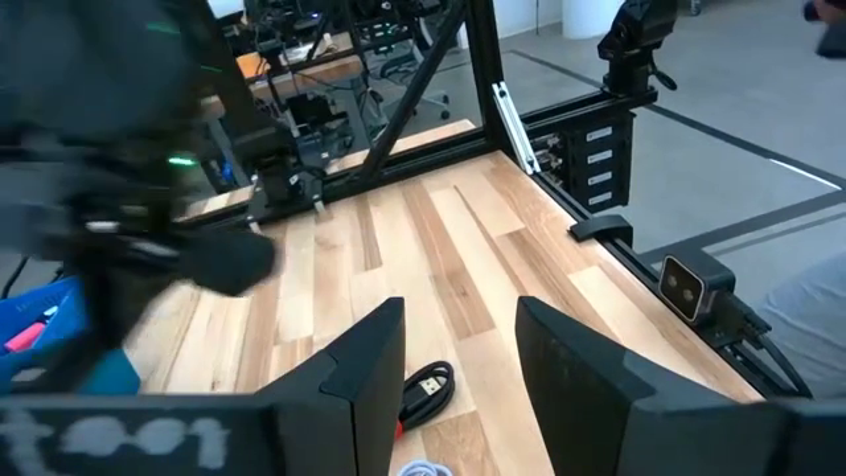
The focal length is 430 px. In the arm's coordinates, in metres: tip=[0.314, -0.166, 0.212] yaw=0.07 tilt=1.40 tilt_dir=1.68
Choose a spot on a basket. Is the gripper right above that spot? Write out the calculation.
Basket: at (113, 378)
Going straight down, the gripper lands: below the image
Offset right in the image ~ -0.355 m
Offset up in the image ~ 0.199 m
Image right, in the arm's axes = (cos(yaw), sin(yaw)) = (cos(0.07), sin(0.07)) = (0.998, 0.070)
Image up, in the arm's axes = (-sin(yaw), cos(yaw)) = (-0.070, 0.998)
Move = offset right * image right + offset up * image up = -0.355 * (0.998, 0.070) + 0.199 * (-0.070, 0.998) = (-0.368, 0.174) m
New position = tip + move = (0.314, -0.166) + (-0.368, 0.174) = (-0.054, 0.008) m
Length of the move = sqrt((-0.368)**2 + 0.174**2) = 0.407 m
Lined up (within 0.02 m)? 0.407 >= 0.02, so no
